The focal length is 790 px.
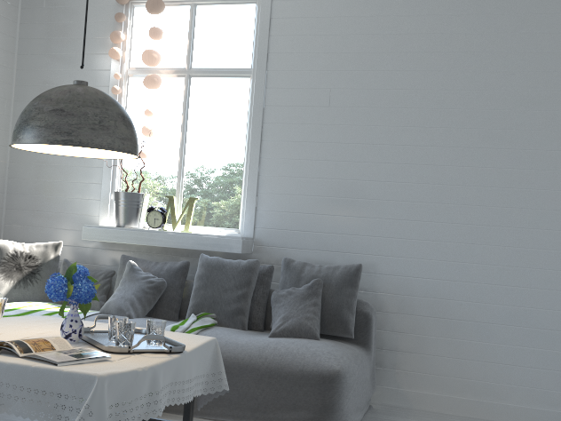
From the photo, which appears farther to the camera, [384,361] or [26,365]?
[384,361]

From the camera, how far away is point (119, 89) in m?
6.98

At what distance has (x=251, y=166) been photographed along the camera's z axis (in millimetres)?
6680

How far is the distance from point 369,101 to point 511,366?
2327 mm

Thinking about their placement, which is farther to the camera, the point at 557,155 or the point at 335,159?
the point at 335,159

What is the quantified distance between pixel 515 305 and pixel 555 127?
4.47ft

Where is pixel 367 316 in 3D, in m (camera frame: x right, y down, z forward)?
(0.64, 0.79, 5.93)

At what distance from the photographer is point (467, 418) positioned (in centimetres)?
600

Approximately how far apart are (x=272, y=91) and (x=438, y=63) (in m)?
1.37

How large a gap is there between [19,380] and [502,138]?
14.4 feet

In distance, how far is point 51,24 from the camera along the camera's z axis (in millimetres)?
7298

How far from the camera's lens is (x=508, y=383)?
6.06 meters

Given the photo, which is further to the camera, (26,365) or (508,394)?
(508,394)

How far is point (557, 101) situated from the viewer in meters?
6.07

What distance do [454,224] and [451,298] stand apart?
1.90ft

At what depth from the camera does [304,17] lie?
6629mm

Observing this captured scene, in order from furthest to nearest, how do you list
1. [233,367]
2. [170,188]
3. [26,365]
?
[170,188]
[233,367]
[26,365]

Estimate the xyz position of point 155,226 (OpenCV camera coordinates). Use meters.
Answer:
(-1.06, 0.13, 6.64)

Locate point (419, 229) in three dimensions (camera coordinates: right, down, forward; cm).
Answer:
(109, 15, 630)

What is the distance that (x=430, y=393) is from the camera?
20.3ft

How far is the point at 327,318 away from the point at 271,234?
105 centimetres

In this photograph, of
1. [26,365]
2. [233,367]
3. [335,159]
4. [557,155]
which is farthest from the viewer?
[335,159]

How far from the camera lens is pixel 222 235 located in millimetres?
6440
